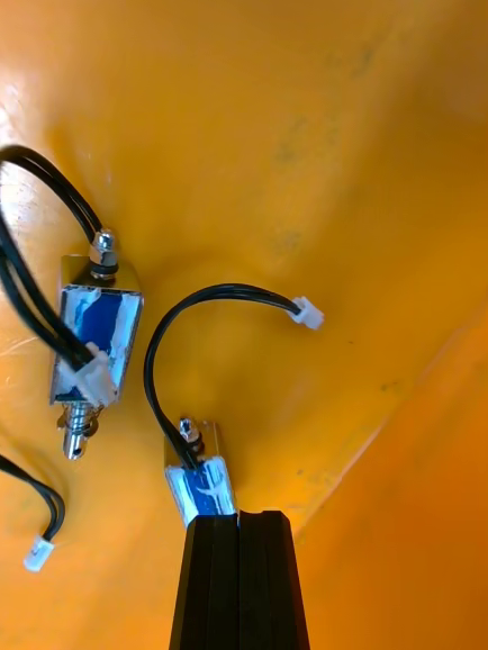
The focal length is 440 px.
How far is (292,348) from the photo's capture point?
117mm

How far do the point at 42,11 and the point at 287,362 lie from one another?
0.091m

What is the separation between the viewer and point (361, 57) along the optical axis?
0.087 m

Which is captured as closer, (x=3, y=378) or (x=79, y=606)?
(x=3, y=378)

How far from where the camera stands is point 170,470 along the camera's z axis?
0.372ft

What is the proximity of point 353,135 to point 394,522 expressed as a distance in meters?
0.103

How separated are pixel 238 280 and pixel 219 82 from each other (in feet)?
0.138

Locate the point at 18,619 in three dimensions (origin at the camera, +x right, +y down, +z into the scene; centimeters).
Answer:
(-7.7, 10.1, 15.1)

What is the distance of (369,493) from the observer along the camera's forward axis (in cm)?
13.6

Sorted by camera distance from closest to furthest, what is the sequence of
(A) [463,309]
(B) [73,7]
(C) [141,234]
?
(B) [73,7] → (C) [141,234] → (A) [463,309]

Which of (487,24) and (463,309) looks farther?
(463,309)

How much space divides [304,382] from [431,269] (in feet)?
0.147

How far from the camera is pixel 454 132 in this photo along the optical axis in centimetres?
9.7

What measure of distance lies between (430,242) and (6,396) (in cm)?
11.2

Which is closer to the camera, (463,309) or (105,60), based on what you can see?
(105,60)

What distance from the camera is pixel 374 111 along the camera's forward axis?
0.092 metres

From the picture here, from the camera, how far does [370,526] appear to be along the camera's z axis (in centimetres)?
13.2

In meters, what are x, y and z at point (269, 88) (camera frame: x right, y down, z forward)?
(0.005, -0.047, 0.087)

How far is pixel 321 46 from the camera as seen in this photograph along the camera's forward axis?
0.085 m

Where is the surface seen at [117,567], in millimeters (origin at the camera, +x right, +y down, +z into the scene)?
(-42, 81, 147)

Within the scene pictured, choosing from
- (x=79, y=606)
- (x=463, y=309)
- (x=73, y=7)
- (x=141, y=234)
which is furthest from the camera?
(x=79, y=606)

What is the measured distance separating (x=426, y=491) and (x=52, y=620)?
135mm

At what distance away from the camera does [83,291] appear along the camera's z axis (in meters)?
0.083
